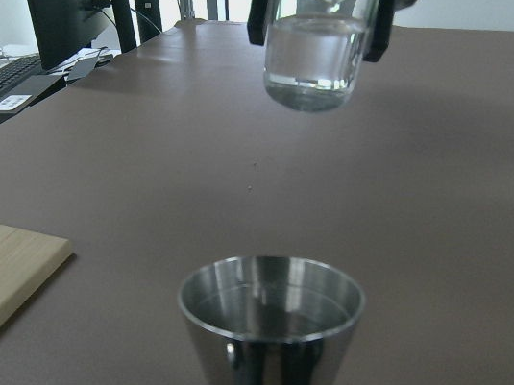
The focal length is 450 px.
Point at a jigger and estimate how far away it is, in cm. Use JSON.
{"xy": [272, 320], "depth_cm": 14.8}
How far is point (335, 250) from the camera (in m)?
0.437
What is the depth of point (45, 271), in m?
0.413
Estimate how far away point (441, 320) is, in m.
0.361
